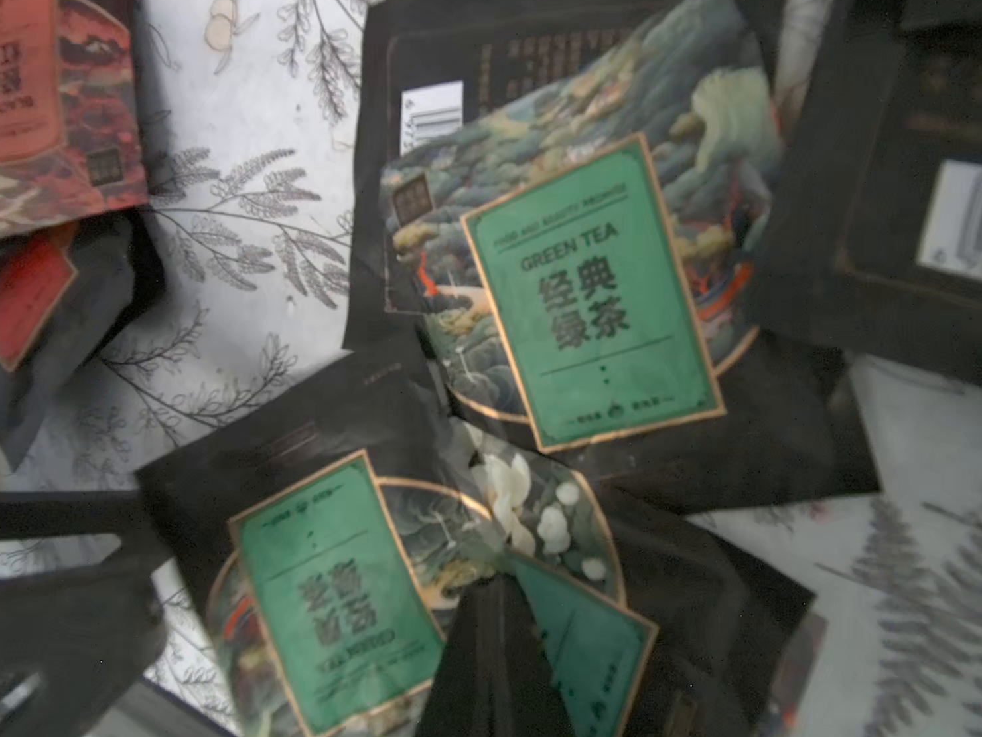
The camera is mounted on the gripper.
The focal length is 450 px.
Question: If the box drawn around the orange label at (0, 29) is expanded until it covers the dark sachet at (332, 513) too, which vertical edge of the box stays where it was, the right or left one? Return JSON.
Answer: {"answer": "left"}

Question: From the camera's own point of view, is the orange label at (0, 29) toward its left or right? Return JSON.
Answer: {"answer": "left"}

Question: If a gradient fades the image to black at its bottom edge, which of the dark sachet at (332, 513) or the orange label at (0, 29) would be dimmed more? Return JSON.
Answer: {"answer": "the dark sachet"}

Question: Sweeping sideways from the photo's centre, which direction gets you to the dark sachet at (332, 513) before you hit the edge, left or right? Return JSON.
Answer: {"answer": "left"}

